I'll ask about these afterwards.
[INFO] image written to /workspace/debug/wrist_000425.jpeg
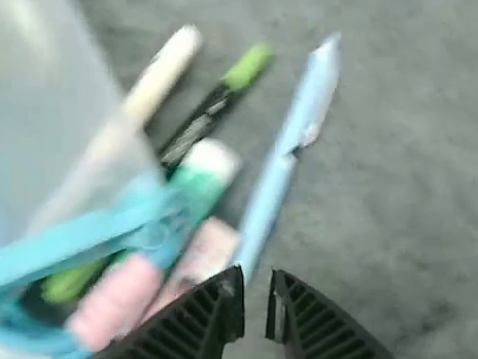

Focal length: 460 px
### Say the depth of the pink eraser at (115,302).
15.7 centimeters

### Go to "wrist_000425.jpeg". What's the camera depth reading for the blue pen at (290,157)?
20.6 centimeters

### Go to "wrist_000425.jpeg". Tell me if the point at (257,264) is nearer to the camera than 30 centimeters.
yes

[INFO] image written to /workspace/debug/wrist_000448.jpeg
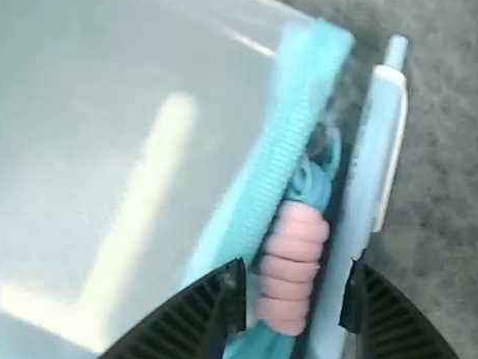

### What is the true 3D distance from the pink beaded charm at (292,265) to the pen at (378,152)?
4.3 centimeters

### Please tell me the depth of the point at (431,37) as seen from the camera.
14.4 centimeters

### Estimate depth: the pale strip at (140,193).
14.7 centimeters

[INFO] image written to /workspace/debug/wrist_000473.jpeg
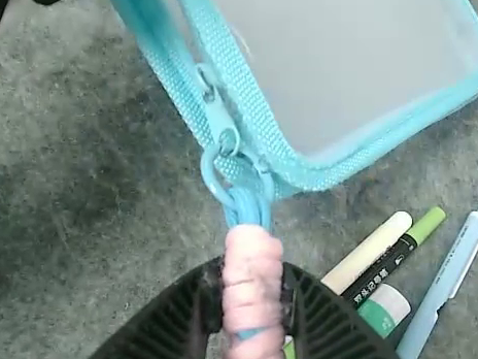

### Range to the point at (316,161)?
15.4 centimeters

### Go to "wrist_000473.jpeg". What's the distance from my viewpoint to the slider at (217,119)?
14.8 centimeters

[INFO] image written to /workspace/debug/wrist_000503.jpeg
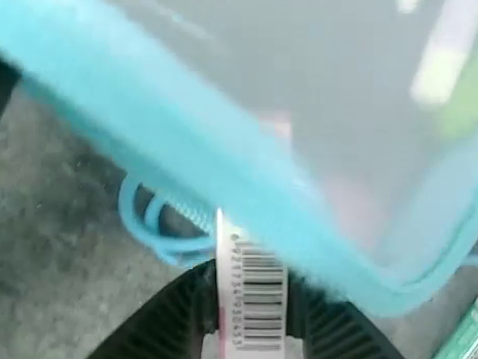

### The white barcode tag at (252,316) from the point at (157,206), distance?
8.7 centimeters

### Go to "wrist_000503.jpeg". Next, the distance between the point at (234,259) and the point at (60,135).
10.8 centimeters

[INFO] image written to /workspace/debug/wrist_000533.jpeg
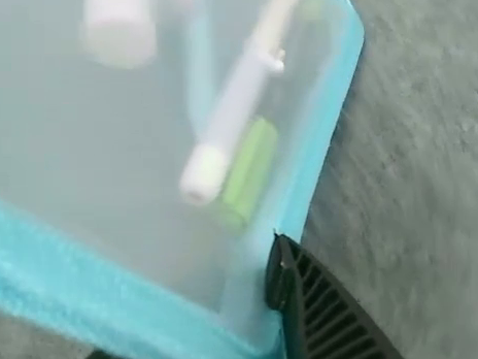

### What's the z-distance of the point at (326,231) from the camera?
20.0 centimeters

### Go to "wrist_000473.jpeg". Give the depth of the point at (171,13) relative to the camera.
15.0 centimeters

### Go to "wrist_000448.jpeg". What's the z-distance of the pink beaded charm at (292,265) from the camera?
13.3 centimeters

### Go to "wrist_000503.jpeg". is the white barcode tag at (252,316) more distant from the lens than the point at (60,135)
no

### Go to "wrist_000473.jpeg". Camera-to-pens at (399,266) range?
24.3 centimeters

